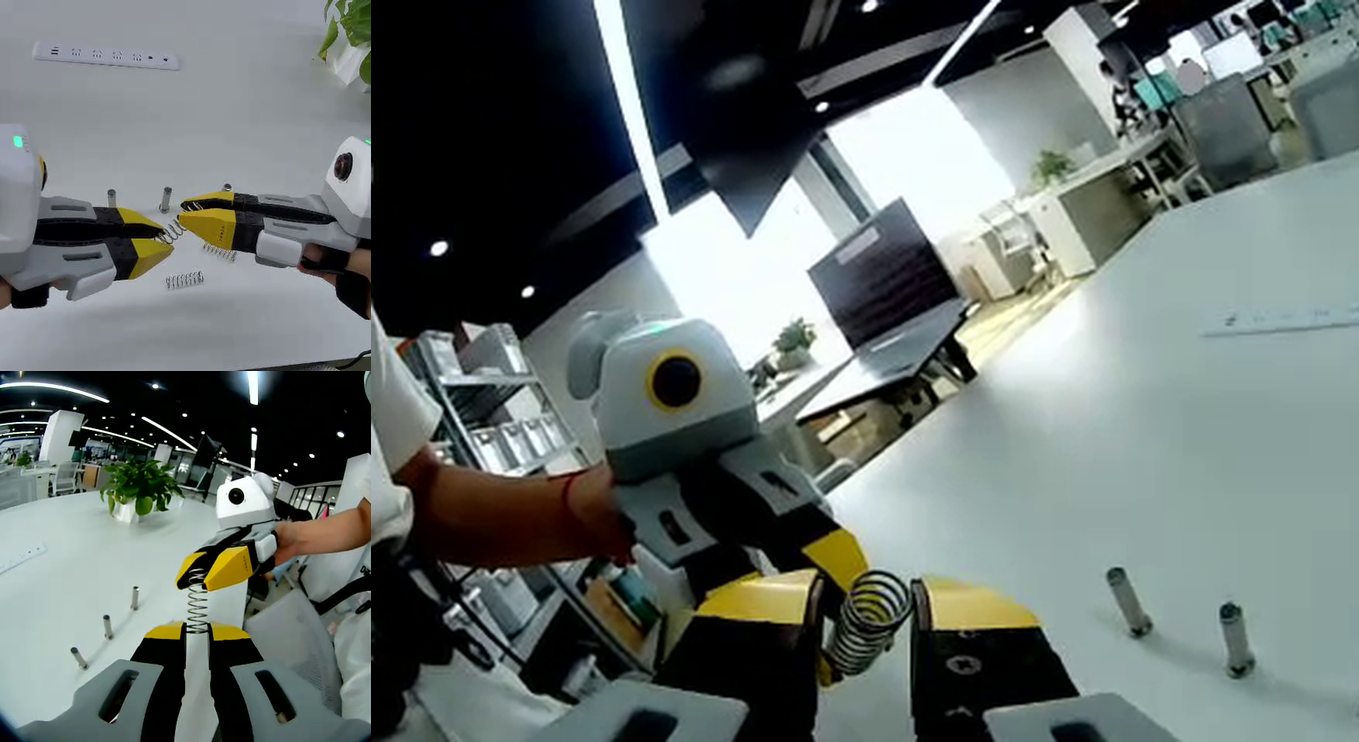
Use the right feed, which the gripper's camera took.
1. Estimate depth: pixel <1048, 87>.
About 4990mm from the camera.
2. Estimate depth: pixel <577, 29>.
About 1775mm from the camera.
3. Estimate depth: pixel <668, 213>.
About 3916mm from the camera.
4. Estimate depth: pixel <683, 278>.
About 4163mm from the camera.
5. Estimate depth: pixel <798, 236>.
About 4403mm from the camera.
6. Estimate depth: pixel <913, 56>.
About 4355mm from the camera.
